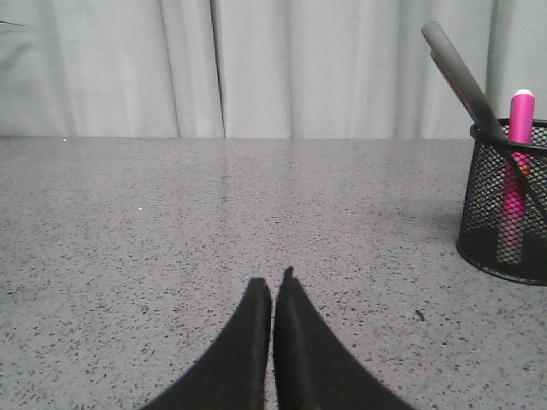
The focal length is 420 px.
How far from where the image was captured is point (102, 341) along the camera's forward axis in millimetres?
241

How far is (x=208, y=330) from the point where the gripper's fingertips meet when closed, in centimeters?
14.5

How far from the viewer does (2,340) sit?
24.1cm

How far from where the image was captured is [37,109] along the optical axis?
0.660m

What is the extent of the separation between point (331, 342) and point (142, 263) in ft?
0.859

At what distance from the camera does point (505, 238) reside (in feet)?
0.949

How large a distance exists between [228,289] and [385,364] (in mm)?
111

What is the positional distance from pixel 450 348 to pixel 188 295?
0.161 m

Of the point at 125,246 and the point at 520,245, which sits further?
the point at 125,246

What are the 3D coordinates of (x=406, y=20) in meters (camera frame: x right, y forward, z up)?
(0.193, 0.620, 0.244)

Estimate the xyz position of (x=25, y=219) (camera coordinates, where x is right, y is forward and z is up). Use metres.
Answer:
(-0.228, 0.390, -0.028)

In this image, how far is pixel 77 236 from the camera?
1.173 ft

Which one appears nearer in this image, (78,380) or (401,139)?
(78,380)

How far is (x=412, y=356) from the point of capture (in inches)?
8.96

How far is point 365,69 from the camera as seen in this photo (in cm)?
61.3

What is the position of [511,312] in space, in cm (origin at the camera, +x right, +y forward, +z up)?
(14.6, 26.1, -7.6)

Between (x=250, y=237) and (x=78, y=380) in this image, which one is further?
(x=250, y=237)

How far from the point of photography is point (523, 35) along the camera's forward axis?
0.605m

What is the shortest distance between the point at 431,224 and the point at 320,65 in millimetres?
359

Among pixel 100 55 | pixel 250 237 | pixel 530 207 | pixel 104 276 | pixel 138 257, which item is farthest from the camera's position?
pixel 100 55

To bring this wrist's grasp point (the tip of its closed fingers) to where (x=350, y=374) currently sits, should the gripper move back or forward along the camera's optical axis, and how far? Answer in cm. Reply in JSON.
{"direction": "back", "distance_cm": 4.6}

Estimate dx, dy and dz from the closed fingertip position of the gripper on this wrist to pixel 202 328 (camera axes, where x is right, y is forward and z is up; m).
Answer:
(-0.042, 0.133, -0.050)

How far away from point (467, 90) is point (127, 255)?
269 mm

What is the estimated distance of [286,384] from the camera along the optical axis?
0.272 ft

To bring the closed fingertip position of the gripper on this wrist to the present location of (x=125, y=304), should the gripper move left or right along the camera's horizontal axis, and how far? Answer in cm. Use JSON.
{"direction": "left", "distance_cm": 9.5}

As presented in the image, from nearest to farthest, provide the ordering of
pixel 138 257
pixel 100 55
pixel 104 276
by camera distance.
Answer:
pixel 104 276 → pixel 138 257 → pixel 100 55

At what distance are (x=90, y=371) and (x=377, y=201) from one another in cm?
29.7
